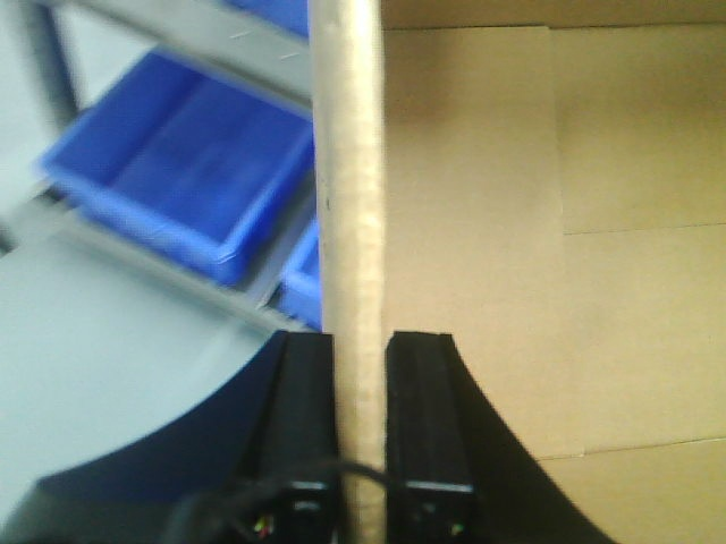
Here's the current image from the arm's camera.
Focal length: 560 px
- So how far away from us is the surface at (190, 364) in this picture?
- ~1.2 metres
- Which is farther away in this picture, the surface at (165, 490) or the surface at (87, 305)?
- The surface at (87, 305)
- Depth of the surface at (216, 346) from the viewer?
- ~1.2 metres
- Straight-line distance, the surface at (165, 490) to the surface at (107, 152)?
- ~1.2 metres
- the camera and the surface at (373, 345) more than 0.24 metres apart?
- No
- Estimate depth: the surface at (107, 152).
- ~1.1 metres
